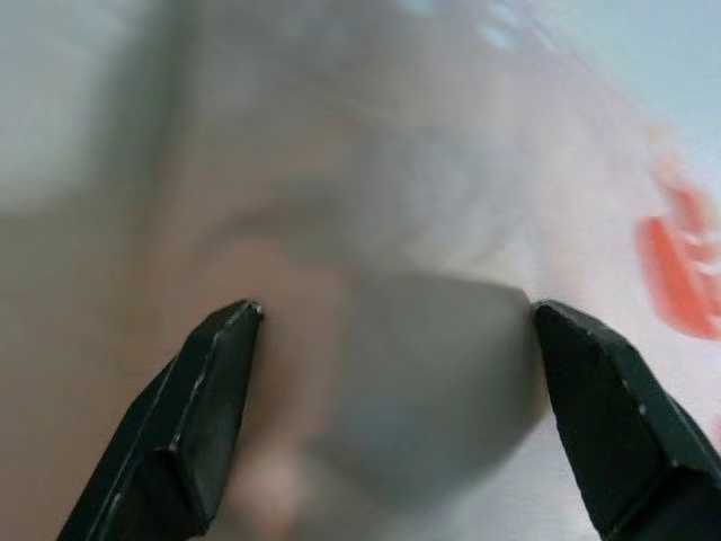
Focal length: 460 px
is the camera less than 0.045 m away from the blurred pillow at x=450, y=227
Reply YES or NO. NO
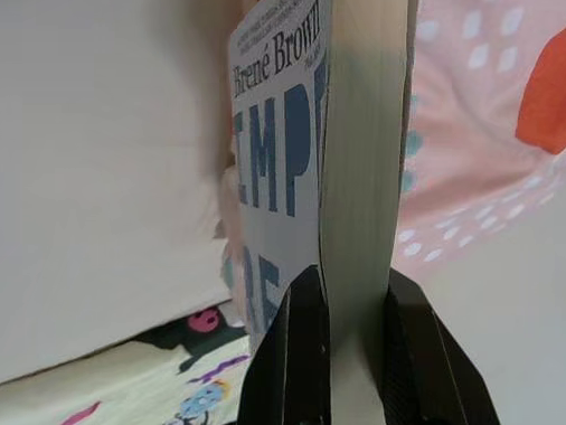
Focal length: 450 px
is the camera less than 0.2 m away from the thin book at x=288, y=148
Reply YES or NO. YES
